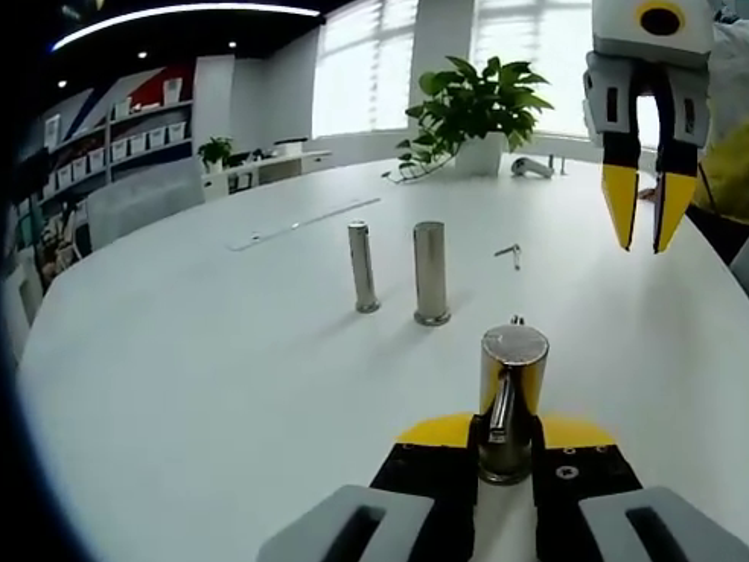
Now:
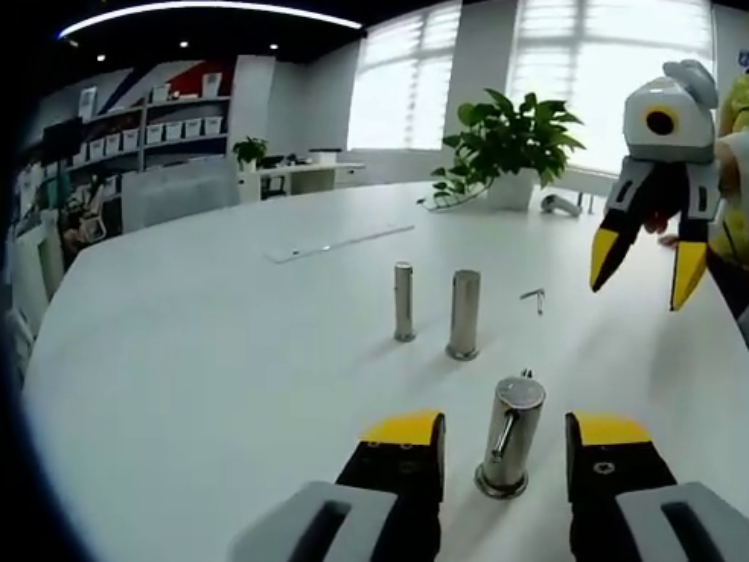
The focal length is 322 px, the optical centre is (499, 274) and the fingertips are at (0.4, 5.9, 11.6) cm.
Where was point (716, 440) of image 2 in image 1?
[729, 391]
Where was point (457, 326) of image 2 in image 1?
[423, 288]
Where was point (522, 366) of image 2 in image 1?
[510, 314]
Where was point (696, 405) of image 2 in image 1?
[700, 354]
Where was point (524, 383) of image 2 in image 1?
[518, 331]
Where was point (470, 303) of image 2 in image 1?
[435, 259]
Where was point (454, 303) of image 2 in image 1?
[417, 261]
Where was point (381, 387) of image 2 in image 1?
[346, 363]
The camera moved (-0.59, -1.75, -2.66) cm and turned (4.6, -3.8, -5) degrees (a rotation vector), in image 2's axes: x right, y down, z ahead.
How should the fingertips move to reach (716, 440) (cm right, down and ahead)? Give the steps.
Match in image 1: (729, 391)
Lens distortion: too large to triangulate
Depth ≈ 16.1 cm
Right of the camera ≈ 14.8 cm
Down from the camera ≈ 11.4 cm
Offset = (right, down, depth) − fingertips = (14.8, 11.4, 16.1) − (0.4, 5.9, 11.6) = (14.4, 5.5, 4.5) cm
Would the fingertips close on that exact spot? no
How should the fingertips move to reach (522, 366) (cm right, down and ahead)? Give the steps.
Match in image 1: (510, 314)
Lens distortion: too large to triangulate
Depth ≈ 23.8 cm
Right of the camera ≈ 1.8 cm
Down from the camera ≈ 7.0 cm
Offset = (right, down, depth) − fingertips = (1.8, 7.0, 23.8) − (0.4, 5.9, 11.6) = (1.4, 1.1, 12.2) cm
Would the fingertips close on that exact spot? no
